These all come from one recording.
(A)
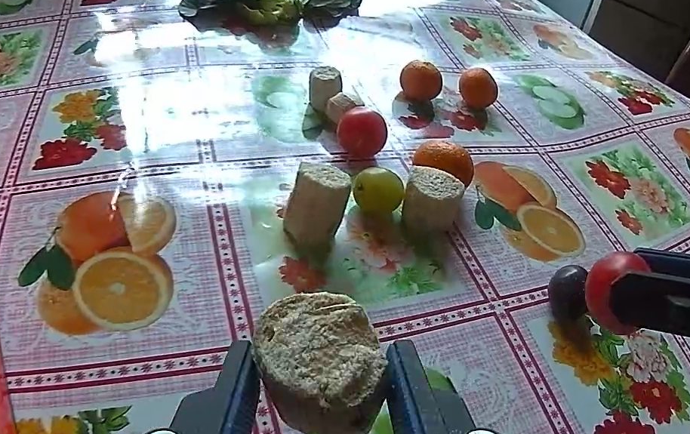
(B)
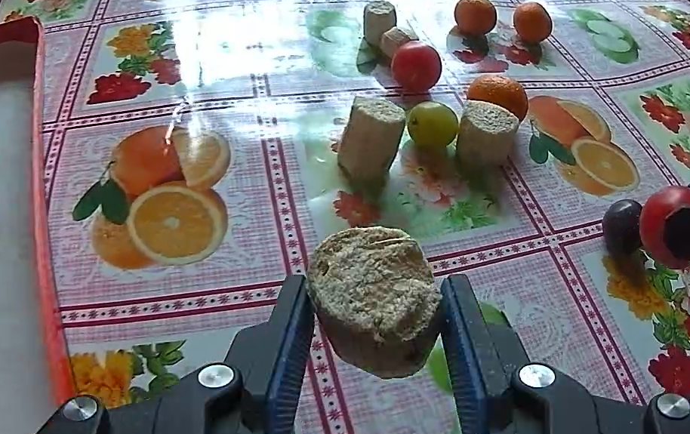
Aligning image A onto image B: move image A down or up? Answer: up
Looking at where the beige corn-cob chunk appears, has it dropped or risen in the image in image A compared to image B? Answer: dropped
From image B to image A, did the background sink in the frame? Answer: yes
